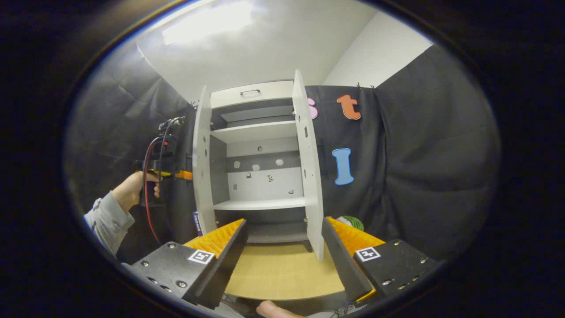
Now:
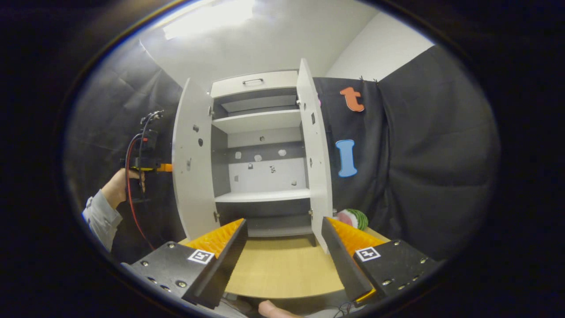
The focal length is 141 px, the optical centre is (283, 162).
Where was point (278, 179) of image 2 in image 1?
[276, 188]
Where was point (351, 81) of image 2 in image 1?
[347, 89]
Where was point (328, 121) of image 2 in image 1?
[324, 130]
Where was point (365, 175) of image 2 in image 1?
[362, 182]
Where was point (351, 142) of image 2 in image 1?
[347, 150]
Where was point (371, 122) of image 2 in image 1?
[368, 129]
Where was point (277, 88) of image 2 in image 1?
[274, 99]
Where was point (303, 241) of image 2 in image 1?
[298, 247]
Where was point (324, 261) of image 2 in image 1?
[318, 266]
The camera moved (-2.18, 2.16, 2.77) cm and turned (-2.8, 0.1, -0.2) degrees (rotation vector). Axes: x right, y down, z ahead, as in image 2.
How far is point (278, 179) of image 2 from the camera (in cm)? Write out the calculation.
Same point in image 1: (276, 188)
Lens distortion: small
Corrected for the turn = (276, 188) rotated by (2.8, -0.1, 0.2) degrees = (276, 181)
Disparity in x = 276 − 278 = -2 px, too small to triangulate
Estimated depth ≈ 91.9 cm
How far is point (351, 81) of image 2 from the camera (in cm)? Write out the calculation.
Same point in image 1: (347, 89)
Lens distortion: too large to triangulate
Estimated depth ≈ 101.8 cm
